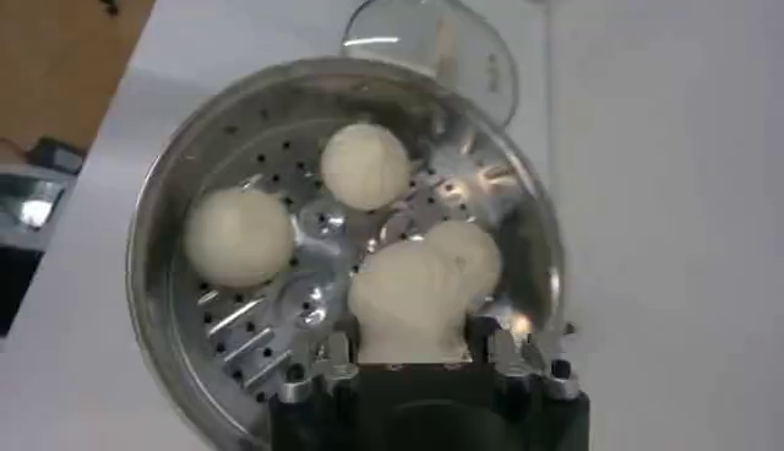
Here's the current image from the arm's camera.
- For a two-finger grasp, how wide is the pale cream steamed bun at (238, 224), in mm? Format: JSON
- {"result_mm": 78}
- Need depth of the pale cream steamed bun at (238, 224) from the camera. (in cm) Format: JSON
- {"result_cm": 27.0}
